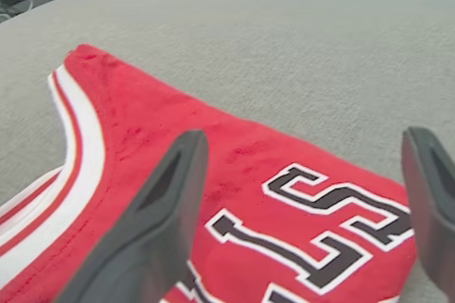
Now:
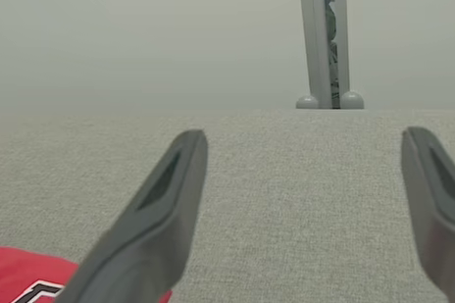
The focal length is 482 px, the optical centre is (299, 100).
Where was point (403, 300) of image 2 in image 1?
out of view
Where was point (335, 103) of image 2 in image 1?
out of view
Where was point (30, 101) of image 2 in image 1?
out of view
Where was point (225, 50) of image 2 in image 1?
out of view
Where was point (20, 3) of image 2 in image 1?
out of view
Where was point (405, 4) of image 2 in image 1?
out of view
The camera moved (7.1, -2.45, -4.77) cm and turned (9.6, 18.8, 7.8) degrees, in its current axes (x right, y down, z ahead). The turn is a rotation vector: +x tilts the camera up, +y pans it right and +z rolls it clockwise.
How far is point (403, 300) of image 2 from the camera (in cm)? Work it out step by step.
Same point in image 1: out of view, so can't triangulate
Depth by eye ≈ 26.7 cm
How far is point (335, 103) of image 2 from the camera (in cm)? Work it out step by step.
Same point in image 1: out of view, so can't triangulate
Depth by eye ≈ 81.7 cm
